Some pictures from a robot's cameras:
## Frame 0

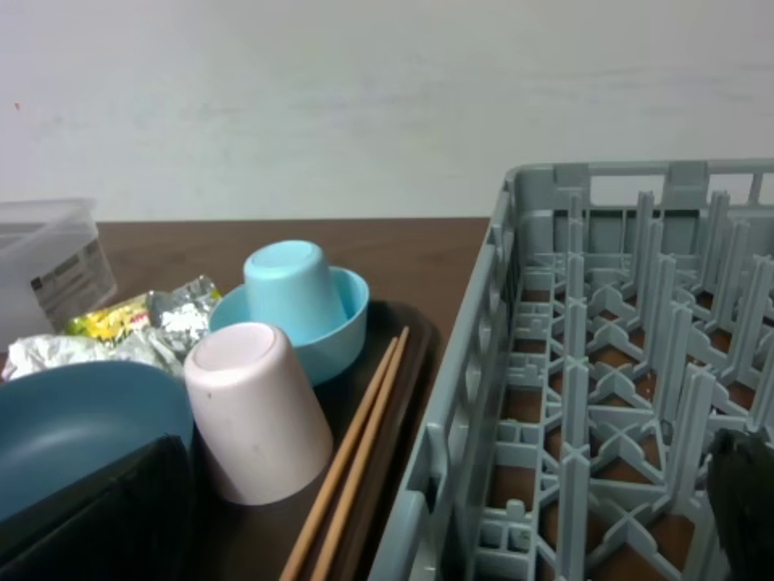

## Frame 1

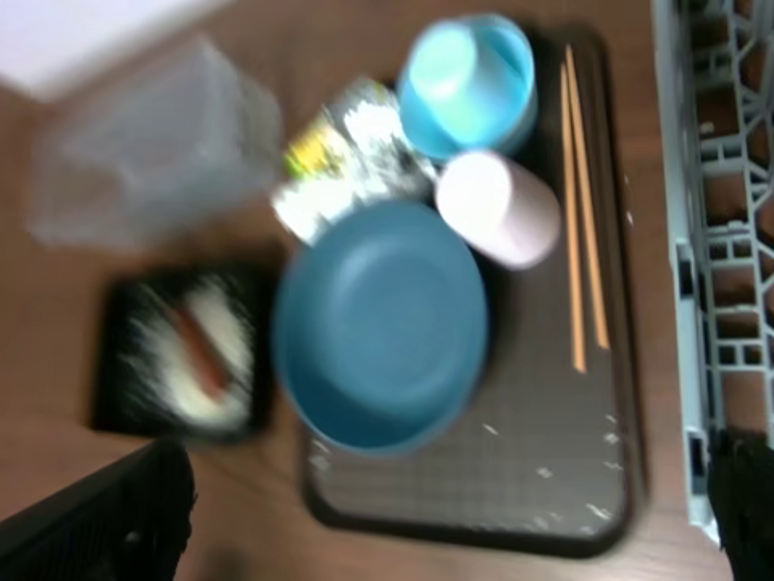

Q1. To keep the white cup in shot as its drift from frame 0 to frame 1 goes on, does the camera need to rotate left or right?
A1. right

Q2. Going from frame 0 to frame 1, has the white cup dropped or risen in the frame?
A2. risen

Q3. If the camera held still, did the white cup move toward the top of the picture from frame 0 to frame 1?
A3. yes

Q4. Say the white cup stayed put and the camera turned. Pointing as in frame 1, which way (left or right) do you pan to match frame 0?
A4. right

